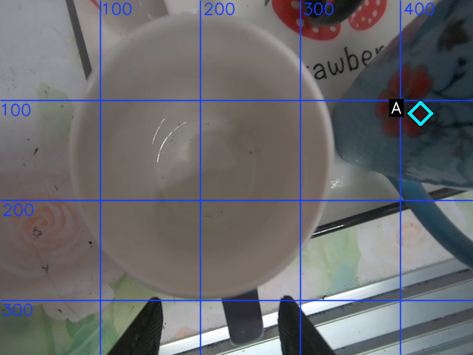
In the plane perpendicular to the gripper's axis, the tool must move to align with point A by 0.07 meters right and 0.07 meters up.
